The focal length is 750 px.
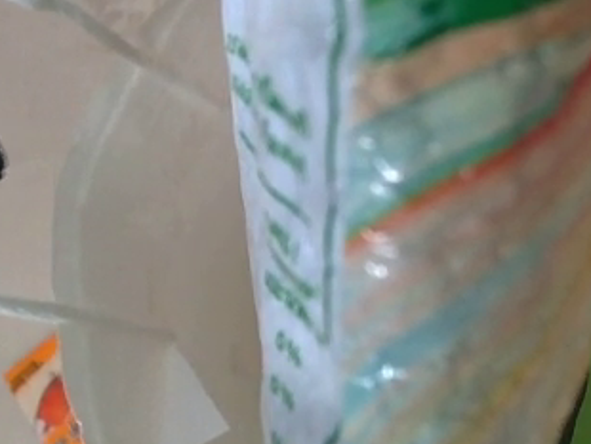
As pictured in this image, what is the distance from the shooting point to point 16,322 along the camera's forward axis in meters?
0.529

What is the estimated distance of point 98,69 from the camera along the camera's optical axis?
0.550 meters

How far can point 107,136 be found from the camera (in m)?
0.522

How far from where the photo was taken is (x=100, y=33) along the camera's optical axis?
54.8cm

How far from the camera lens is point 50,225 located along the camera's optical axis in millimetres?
535

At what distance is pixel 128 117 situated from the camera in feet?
1.701

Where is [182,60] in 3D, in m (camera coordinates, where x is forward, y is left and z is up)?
(0.518, 0.076, 0.111)

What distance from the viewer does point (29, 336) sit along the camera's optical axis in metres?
0.521

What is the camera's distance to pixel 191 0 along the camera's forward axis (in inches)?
20.83

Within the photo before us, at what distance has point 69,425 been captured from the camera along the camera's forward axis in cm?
47.7
